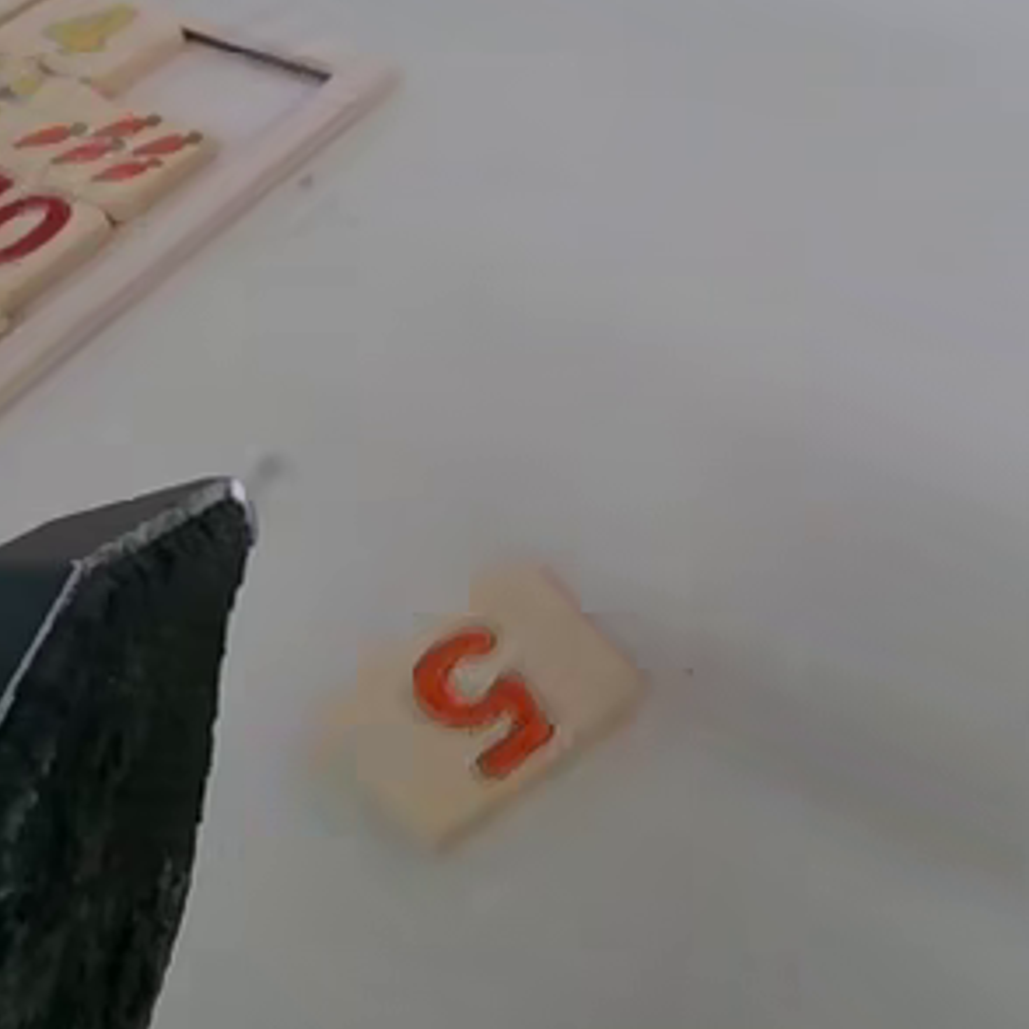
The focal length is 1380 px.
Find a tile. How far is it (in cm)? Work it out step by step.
Location: (453, 722)
Endpoints: (365, 787), (590, 620)
Apparent size = sqrt((590 - 365)**2 + (787 - 620)**2) = 280 px
True size ~ 3.6 cm
Distance from the camera = focal length * true size / apparent size = 1380 * 3.6 / 280 = 17.7 cm
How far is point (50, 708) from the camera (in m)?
0.068
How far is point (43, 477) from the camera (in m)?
0.207
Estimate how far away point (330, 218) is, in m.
0.250
